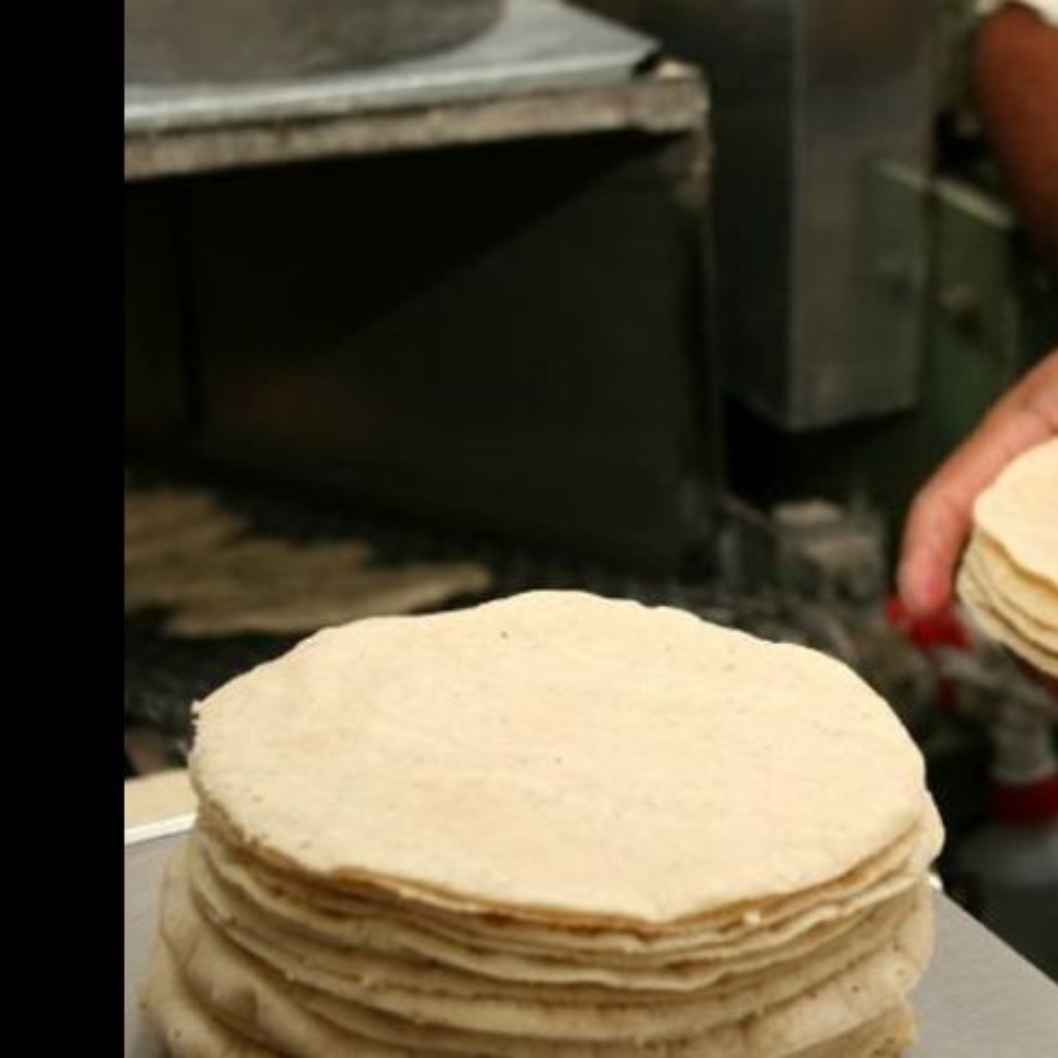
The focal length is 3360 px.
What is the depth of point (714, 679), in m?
0.774
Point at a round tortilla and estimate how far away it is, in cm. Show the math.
Position in the image: (559, 762)
Endpoints: (199, 749), (919, 775)
Size in the image = √((919 - 199)² + (775 - 749)²) = 720 px
Real size ≈ 15.8 cm
Depth = focal length · real size / size in the image = 3360 · 15.8 / 720 = 73.7 cm
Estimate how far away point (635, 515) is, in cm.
129.2
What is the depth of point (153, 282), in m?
1.314
